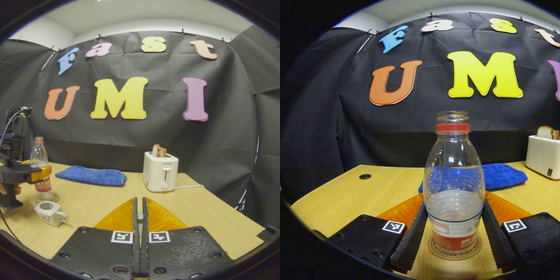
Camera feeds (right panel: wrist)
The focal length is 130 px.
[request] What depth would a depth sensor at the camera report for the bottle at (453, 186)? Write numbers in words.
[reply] Nine centimetres.
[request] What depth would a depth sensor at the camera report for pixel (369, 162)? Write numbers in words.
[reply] Sixty-five centimetres.
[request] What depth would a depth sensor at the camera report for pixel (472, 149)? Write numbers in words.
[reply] Nine centimetres.
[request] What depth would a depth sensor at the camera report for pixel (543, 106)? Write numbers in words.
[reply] Thirty-four centimetres.
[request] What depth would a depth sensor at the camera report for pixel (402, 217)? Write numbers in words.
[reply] Nine centimetres.
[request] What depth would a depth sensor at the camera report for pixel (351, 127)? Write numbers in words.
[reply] Sixty-five centimetres.
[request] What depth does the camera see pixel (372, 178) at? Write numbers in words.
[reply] Forty-four centimetres.
